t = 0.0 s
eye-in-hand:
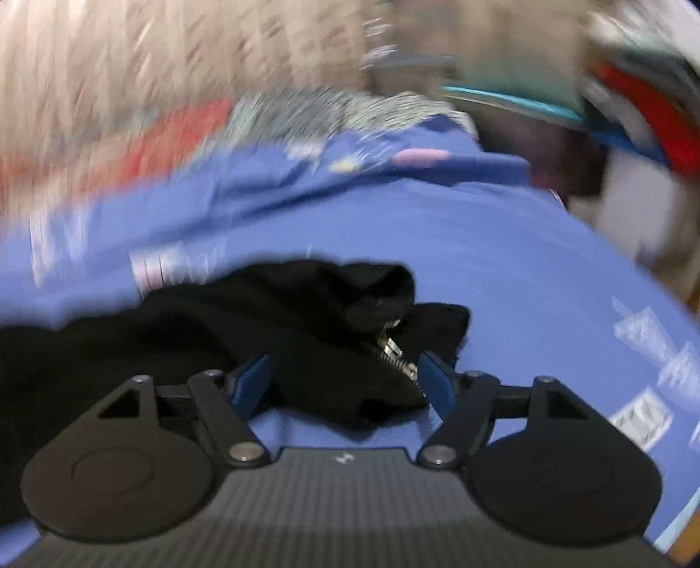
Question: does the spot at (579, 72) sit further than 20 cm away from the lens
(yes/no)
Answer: yes

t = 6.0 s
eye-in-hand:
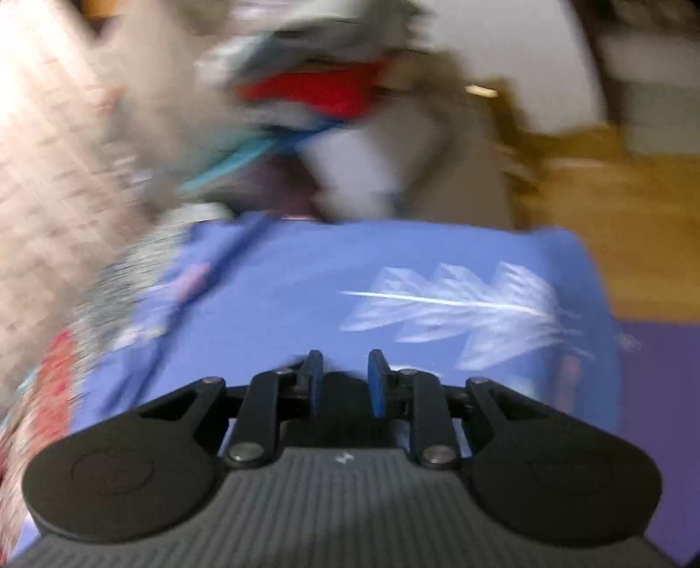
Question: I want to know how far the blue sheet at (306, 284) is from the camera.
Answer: 33.1 cm

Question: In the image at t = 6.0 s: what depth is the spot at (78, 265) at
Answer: 96.3 cm

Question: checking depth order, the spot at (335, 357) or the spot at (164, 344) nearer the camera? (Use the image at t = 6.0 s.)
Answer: the spot at (335, 357)

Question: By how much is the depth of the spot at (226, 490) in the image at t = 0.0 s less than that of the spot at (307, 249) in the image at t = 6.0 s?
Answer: 33.3 cm

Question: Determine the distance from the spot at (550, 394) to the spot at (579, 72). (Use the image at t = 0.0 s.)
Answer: 54.8 cm

